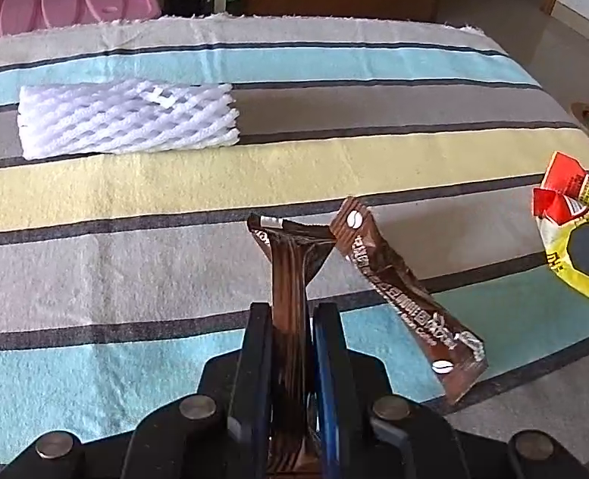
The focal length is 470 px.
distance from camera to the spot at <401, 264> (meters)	0.18
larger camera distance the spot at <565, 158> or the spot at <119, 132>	spot at <119, 132>
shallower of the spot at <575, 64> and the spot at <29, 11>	spot at <29, 11>
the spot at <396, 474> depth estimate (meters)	0.07
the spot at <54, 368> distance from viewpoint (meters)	0.15
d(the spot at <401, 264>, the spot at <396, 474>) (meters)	0.12
